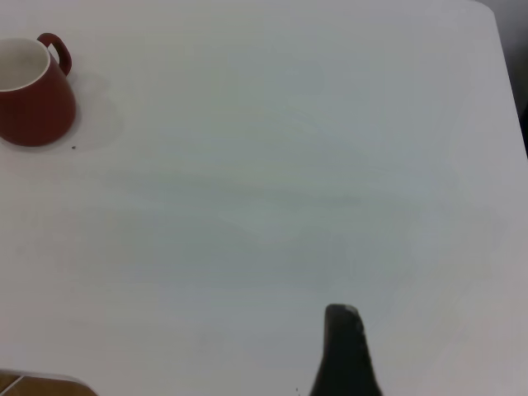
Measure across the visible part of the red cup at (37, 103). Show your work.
Real span ~ 11.3 cm
Edges: (37, 37), (37, 145)
Span in the image = 145 - 37 = 108 px
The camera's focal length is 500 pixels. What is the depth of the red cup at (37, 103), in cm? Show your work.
Distance from the camera = focal length * real span / span in the image = 500 * 11.3 / 108 = 52.3 cm
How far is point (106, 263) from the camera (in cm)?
49.7
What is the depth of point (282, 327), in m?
0.471
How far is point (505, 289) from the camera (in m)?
0.496
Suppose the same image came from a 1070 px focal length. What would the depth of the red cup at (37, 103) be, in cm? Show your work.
Distance from the camera = focal length * real span / span in the image = 1070 * 11.3 / 108 = 112.0 cm
